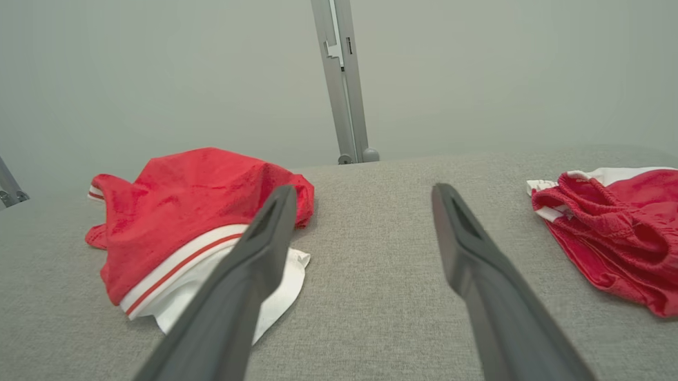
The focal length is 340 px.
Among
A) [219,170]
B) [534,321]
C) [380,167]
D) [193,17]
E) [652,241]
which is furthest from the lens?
[193,17]

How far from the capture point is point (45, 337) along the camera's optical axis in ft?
0.955

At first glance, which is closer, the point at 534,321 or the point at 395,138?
the point at 534,321

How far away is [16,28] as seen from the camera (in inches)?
26.68

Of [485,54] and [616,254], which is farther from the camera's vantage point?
[485,54]

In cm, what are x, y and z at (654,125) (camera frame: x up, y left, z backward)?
(12.0, -59.2, -59.3)

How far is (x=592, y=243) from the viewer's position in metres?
0.267

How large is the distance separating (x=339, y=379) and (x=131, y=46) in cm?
72.6

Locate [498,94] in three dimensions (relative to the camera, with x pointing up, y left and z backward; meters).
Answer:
(0.175, -0.293, -0.601)

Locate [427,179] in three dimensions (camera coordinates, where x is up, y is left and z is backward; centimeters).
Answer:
(1.4, -10.6, -40.5)

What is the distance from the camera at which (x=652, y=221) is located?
22.5 centimetres

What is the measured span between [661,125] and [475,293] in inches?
30.84

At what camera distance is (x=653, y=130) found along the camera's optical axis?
59.8 centimetres

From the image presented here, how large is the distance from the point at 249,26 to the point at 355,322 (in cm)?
55.7

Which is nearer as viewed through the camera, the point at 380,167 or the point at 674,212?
the point at 674,212

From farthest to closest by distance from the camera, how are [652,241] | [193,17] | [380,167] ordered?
[193,17] > [380,167] > [652,241]

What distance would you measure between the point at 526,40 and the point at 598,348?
1.697ft

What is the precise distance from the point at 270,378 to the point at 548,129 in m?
0.638

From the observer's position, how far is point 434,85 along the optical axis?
60.7 cm

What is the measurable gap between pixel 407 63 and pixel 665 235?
18.48 inches

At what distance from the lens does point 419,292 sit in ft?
0.869

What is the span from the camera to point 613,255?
0.250 m

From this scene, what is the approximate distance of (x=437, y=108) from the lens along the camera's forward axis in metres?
0.628
